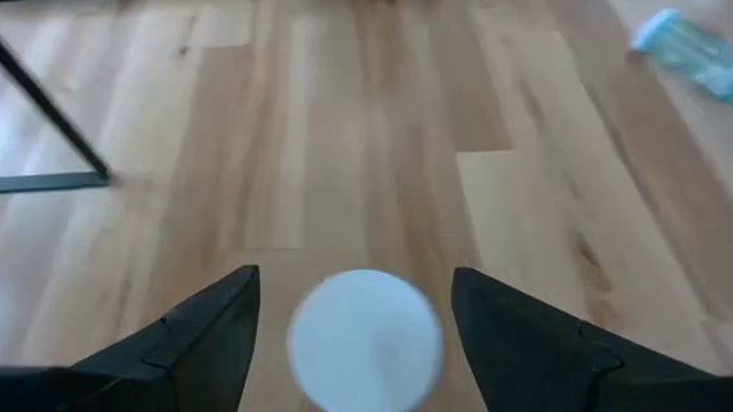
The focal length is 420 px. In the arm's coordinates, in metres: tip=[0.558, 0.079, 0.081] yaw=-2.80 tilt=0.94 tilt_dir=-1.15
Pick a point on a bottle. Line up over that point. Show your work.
Bottle: at (671, 39)
Going straight down, the gripper lands at: (372, 370)
Error right in the picture ≈ 0.191 m
Error up in the picture ≈ 0.180 m
Picture right, in the arm's axes = (cos(yaw), sin(yaw)) = (cos(-2.80), sin(-2.80)) = (-0.942, -0.335)
Picture up, in the arm's axes = (-sin(yaw), cos(yaw)) = (0.335, -0.942)
Move = error right · picture right + error up · picture up = 0.191 · (-0.942, -0.335) + 0.180 · (0.335, -0.942) = (-0.120, -0.234) m
Target = tip + move = (0.558, 0.079) + (-0.120, -0.234) = (0.438, -0.155) m
Length of the move = √((-0.120)² + (-0.234)²) = 0.263 m
Lined up to begin with (within 0.02 m)? 0.263 ≥ 0.02, so no
